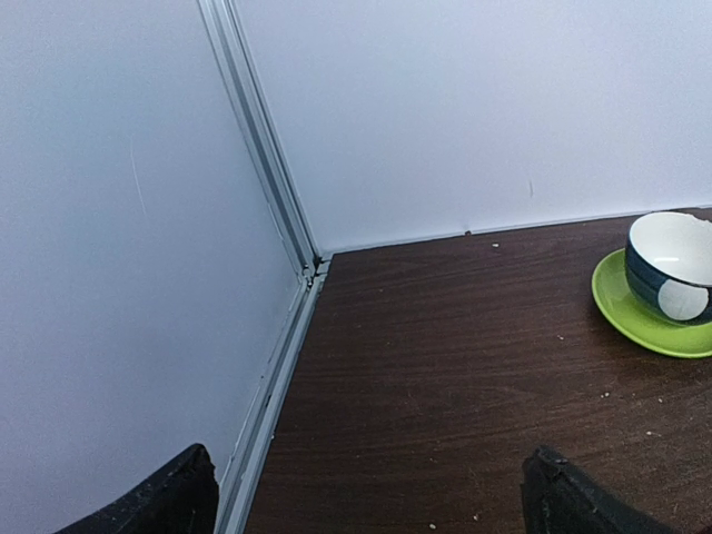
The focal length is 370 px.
Is the plate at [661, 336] leftward or rightward of the gripper? right
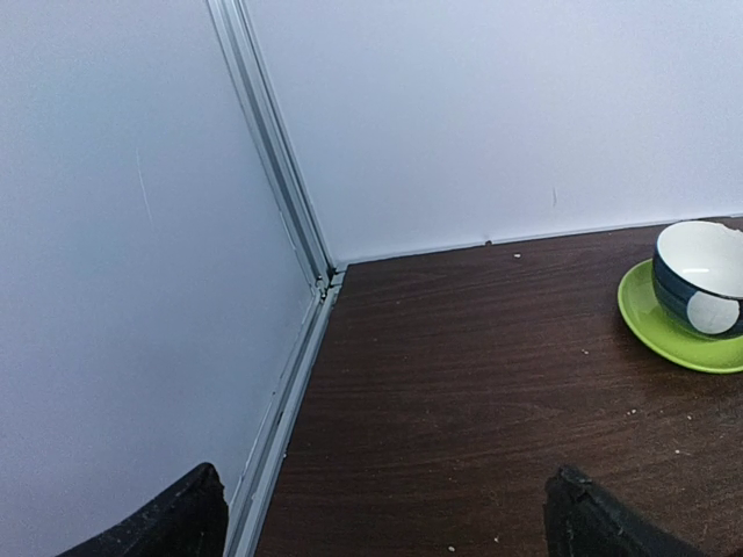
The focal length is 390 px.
Is the green saucer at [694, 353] leftward or rightward of the gripper? right
